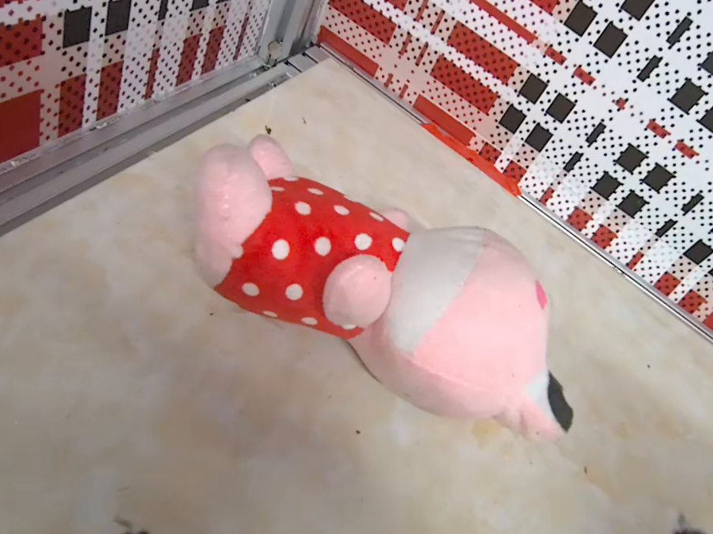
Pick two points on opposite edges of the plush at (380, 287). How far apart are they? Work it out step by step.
True size ~ 17.1 cm
Opposite edges: (196, 209), (545, 358)
Size in pixels = sqrt((545 - 196)**2 + (358 - 209)**2) = 379 px
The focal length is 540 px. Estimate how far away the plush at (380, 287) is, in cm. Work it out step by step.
Depth = focal length * true size / size in pixels = 540 * 17.1 / 379 = 24.4 cm
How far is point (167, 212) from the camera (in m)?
0.30
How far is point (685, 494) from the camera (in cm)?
35.3
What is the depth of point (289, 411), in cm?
26.0
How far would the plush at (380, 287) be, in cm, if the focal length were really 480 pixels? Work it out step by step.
Depth = focal length * true size / size in pixels = 480 * 17.1 / 379 = 21.7 cm
